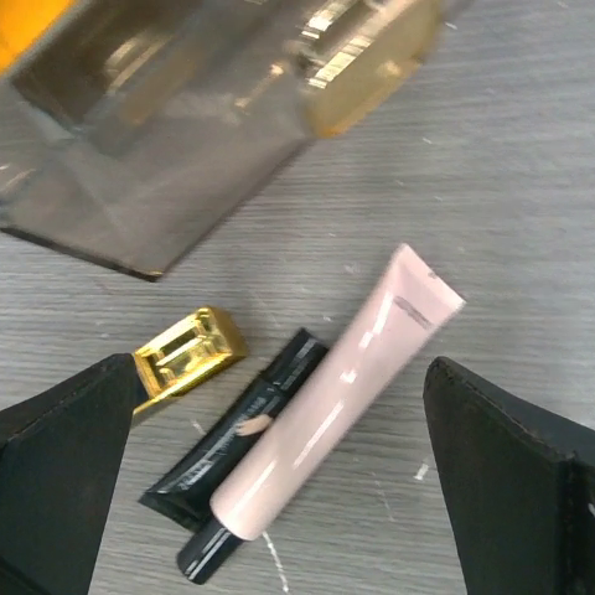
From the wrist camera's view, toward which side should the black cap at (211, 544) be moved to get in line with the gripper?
right
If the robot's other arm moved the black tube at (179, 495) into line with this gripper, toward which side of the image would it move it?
right
